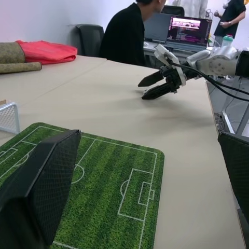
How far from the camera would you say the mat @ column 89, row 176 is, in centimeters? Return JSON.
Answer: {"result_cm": 26.2}
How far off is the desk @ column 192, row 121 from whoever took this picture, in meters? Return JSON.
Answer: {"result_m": 0.426}
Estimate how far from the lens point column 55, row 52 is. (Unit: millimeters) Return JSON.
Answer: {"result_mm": 751}
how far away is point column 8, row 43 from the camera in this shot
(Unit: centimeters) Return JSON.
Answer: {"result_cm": 62.5}
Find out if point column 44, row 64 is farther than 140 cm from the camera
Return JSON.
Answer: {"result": false}
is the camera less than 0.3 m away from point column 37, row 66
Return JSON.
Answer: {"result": false}
